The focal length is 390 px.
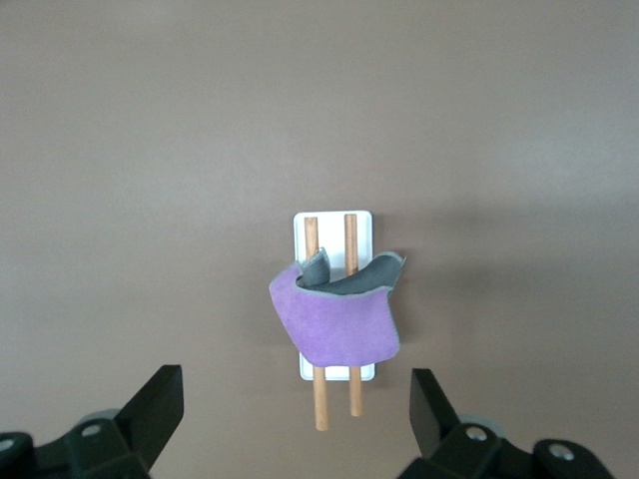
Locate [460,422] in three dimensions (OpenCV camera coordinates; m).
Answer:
(0.042, 0.055, 0.117)

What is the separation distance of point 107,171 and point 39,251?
0.167m

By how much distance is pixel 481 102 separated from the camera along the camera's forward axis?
501 mm

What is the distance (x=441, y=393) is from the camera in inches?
5.11

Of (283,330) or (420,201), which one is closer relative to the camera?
(420,201)

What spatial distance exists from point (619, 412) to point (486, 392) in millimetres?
177

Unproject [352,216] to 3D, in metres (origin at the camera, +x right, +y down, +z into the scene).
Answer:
(0.034, -0.031, 0.430)

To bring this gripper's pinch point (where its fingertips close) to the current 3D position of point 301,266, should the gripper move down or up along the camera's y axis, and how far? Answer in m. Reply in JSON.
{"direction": "up", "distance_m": 0.036}

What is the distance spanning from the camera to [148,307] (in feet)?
1.889

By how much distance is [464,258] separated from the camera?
20.66 inches

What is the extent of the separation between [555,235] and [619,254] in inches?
3.38

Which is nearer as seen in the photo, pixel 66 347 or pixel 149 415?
pixel 149 415

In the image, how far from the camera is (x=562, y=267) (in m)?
0.513

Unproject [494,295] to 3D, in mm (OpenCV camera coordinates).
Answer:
(235, 71, 526)

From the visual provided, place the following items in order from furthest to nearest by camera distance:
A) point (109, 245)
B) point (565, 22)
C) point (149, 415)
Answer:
point (109, 245) > point (565, 22) > point (149, 415)

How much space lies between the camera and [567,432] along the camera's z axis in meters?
0.536

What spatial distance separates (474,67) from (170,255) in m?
0.491

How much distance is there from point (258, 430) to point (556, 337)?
448 millimetres

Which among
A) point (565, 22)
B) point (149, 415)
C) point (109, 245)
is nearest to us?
point (149, 415)

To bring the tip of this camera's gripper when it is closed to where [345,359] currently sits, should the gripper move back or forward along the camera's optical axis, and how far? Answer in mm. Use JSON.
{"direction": "forward", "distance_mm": 263}

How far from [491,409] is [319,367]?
0.943ft

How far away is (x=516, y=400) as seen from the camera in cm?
53.8

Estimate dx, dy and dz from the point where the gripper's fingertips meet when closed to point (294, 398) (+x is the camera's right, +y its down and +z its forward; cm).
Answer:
(-3.2, 16.7, 40.6)

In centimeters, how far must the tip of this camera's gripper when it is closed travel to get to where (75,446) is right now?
8.5

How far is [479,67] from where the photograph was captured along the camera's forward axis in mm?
496

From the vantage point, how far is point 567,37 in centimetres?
48.3

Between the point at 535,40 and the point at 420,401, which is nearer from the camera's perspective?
the point at 420,401
